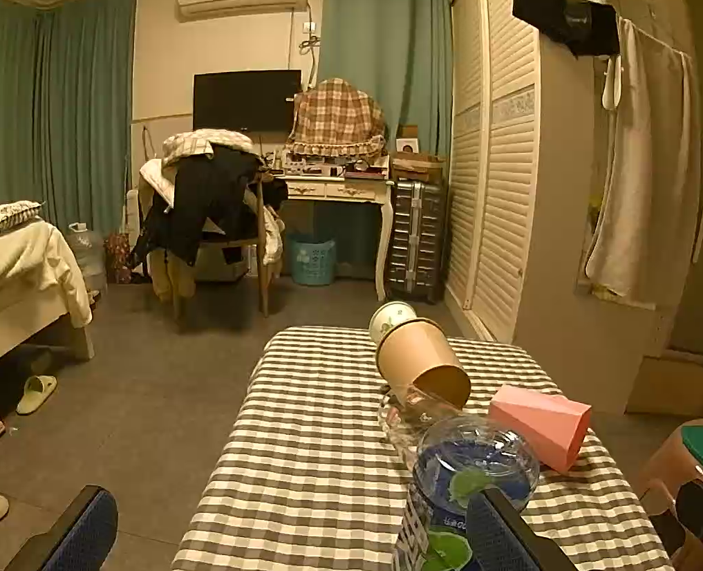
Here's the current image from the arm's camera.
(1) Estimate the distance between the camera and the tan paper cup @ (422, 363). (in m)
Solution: About 0.41 m.
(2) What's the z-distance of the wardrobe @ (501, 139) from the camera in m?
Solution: I'd say 1.79 m.
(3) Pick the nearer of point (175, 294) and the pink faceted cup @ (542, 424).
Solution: The pink faceted cup @ (542, 424), by the look of it.
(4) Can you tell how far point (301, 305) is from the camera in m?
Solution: About 2.39 m from the camera.
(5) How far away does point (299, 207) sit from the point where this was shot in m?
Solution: Depth: 2.84 m.
